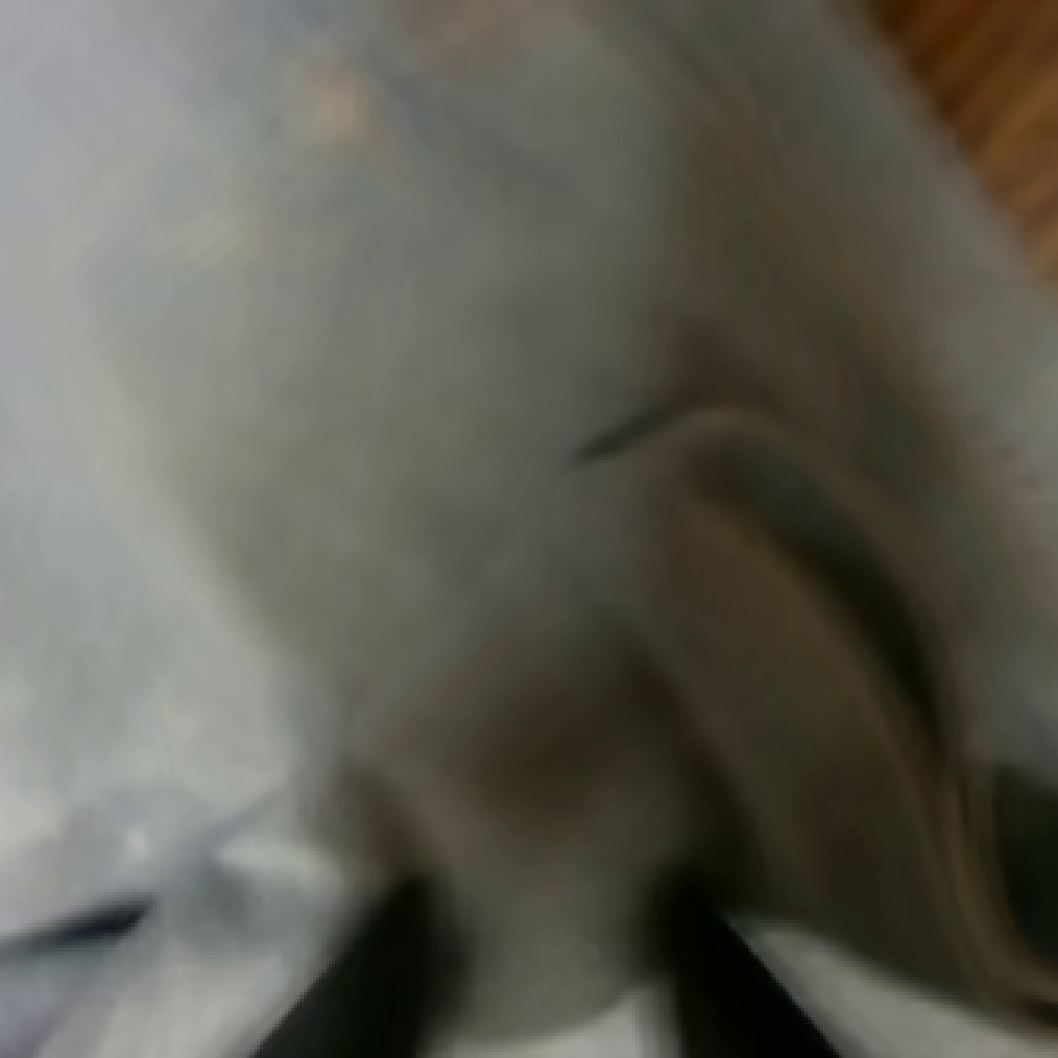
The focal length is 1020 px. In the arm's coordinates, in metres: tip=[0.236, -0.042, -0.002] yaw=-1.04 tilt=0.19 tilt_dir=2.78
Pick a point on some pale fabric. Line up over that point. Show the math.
Pale fabric: at (586, 721)
Going straight down, the gripper lands at: (550, 896)
Offset right in the picture ≈ 0.003 m
Offset up in the picture ≈ 0.020 m
Picture right, in the arm's axes = (cos(yaw), sin(yaw)) = (cos(-1.04), sin(-1.04)) = (0.506, -0.862)
Picture up, in the arm's axes = (-sin(yaw), cos(yaw)) = (0.862, 0.506)
Move = offset right × picture right + offset up × picture up = 0.003 × (0.506, -0.862) + 0.020 × (0.862, 0.506) = (0.019, 0.008) m
Goal = tip + move = (0.236, -0.042) + (0.019, 0.008) = (0.255, -0.034) m
Length of the move = √(0.019² + 0.008²) = 0.021 m
Lined up before moving (within 0.02 m)? 0.021 ≥ 0.02, so no
